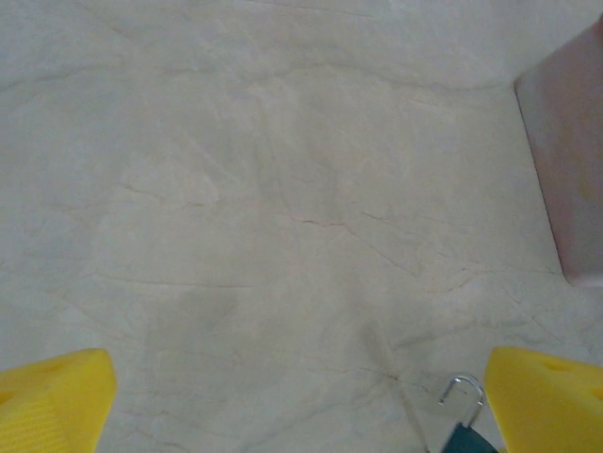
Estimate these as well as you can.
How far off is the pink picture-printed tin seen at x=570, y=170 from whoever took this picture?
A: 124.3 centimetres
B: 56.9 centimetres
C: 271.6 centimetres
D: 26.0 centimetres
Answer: D: 26.0 centimetres
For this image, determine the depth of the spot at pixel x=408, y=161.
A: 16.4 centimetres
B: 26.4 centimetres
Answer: B: 26.4 centimetres
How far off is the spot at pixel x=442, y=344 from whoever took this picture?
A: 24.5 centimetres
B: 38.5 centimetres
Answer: A: 24.5 centimetres
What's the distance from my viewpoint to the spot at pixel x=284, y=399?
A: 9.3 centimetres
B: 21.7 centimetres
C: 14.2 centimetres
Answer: B: 21.7 centimetres
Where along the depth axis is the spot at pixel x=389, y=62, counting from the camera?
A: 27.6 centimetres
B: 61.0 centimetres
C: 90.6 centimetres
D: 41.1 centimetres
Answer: A: 27.6 centimetres
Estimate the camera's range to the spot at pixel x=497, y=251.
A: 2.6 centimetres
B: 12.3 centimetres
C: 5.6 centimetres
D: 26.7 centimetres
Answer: D: 26.7 centimetres
